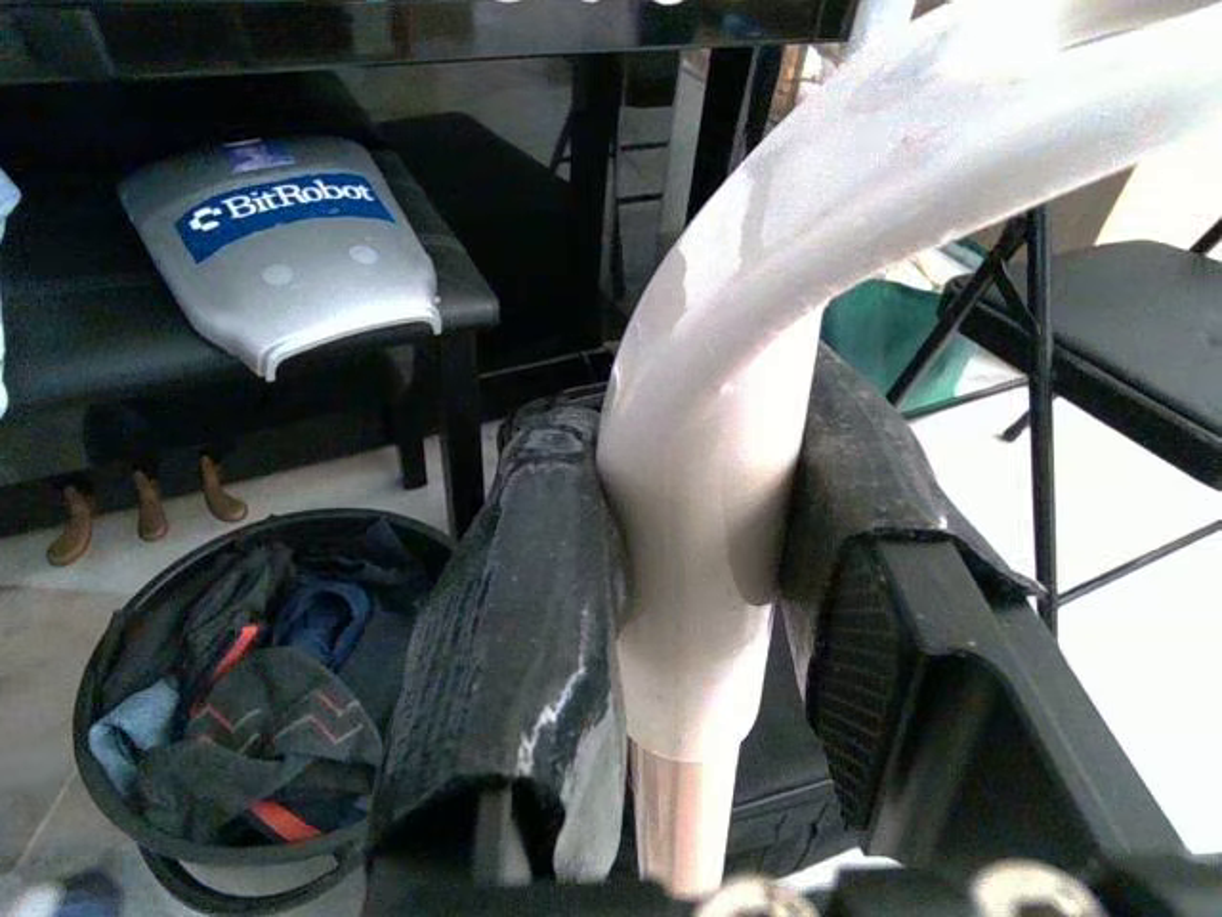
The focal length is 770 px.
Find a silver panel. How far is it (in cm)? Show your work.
Location: (287, 239)
Opposite edges: (169, 286), (407, 216)
Size in the image = √((407 - 169)² + (286 - 216)²) = 248 px
Real size ≈ 17.1 cm
Distance from the camera = focal length × real size / size in the image = 770 × 17.1 / 248 = 53.1 cm
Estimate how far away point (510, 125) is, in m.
0.874
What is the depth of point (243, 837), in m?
0.472
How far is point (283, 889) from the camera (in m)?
0.465
